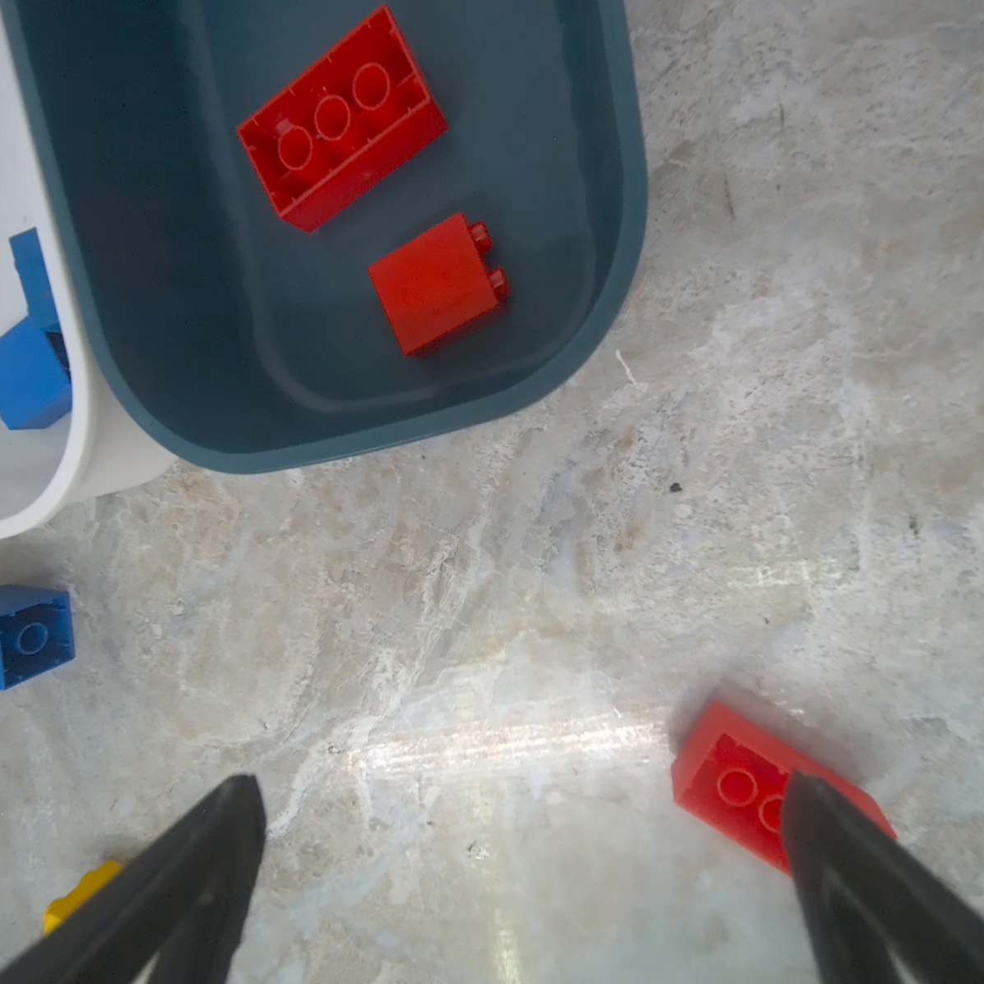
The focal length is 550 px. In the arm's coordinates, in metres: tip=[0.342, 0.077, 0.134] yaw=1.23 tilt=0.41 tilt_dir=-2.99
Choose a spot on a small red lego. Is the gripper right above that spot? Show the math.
Small red lego: pixel (436, 284)
Where the gripper would land: (581, 596)
Error right in the image: about -0.049 m
Error up in the image: about 0.107 m
Image right, in the arm's axes = (cos(yaw), sin(yaw)) = (cos(1.23), sin(1.23)) = (0.334, 0.942)
Image up, in the arm's axes = (-sin(yaw), cos(yaw)) = (-0.942, 0.334)
Move = error right * image right + error up * image up = -0.049 * (0.334, 0.942) + 0.107 * (-0.942, 0.334) = (-0.117, -0.010) m
New position = tip + move = (0.342, 0.077) + (-0.117, -0.010) = (0.225, 0.067) m
Distance to move = sqrt((-0.117)^2 + (-0.010)^2) = 0.117 m
Lined up (within 0.02 m)? 0.117 >= 0.02, so no
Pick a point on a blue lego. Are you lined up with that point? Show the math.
Blue lego: pixel (4, 630)
Where the gripper would land: (581, 596)
Error right in the image: about -0.243 m
Error up in the image: about -0.020 m
Image right, in the arm's axes = (cos(yaw), sin(yaw)) = (cos(1.23), sin(1.23)) = (0.334, 0.942)
Image up, in the arm's axes = (-sin(yaw), cos(yaw)) = (-0.942, 0.334)
Move = error right * image right + error up * image up = -0.243 * (0.334, 0.942) + (-0.020) * (-0.942, 0.334) = (-0.062, -0.236) m
New position = tip + move = (0.342, 0.077) + (-0.062, -0.236) = (0.280, -0.159) m
Distance to move = sqrt((-0.062)^2 + (-0.236)^2) = 0.244 m
Lined up (within 0.02 m)? 0.244 >= 0.02, so no
